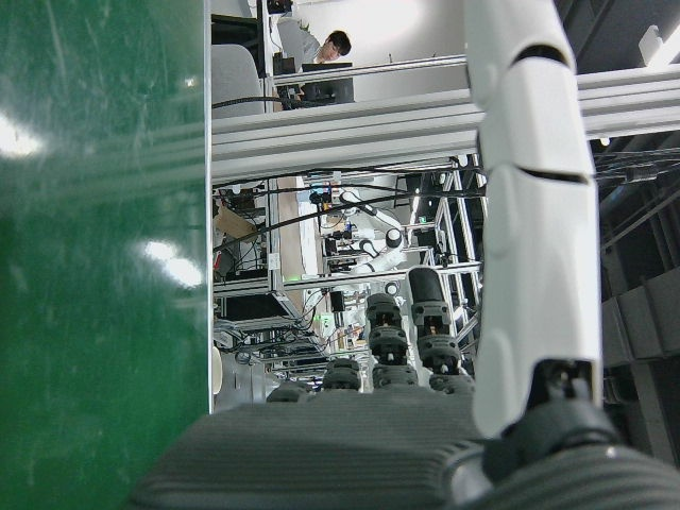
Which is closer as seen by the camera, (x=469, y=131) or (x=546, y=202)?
(x=546, y=202)

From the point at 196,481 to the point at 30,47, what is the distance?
0.505ft

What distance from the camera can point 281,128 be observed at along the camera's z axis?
1.705 feet

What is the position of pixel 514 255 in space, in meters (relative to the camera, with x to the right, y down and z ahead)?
(0.025, 0.000, 0.072)

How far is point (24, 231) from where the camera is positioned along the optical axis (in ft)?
0.489

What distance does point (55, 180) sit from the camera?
16.8 cm

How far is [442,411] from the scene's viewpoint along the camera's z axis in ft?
0.330

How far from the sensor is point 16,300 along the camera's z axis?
142 mm

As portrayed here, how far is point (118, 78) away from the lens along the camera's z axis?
23.1 cm

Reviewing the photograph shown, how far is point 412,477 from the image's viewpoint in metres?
0.080

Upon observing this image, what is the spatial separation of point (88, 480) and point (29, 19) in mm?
159

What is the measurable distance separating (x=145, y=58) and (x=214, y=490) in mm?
250

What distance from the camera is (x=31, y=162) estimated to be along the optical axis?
0.510 ft

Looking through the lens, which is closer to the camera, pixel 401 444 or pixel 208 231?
pixel 401 444

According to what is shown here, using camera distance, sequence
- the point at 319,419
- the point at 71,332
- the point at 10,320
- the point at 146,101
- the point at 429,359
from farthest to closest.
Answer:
the point at 146,101 > the point at 429,359 > the point at 71,332 > the point at 10,320 > the point at 319,419

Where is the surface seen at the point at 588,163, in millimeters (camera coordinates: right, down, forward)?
(37, -14, 73)

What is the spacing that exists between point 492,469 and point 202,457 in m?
0.050

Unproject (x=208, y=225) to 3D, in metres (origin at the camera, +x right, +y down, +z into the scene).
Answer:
(-0.096, -0.024, 0.356)

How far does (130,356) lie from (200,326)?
0.311 feet

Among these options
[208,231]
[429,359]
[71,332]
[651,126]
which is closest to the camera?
[71,332]

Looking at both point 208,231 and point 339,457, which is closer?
point 339,457

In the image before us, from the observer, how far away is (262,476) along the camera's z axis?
84mm

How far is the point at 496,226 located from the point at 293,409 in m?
0.057
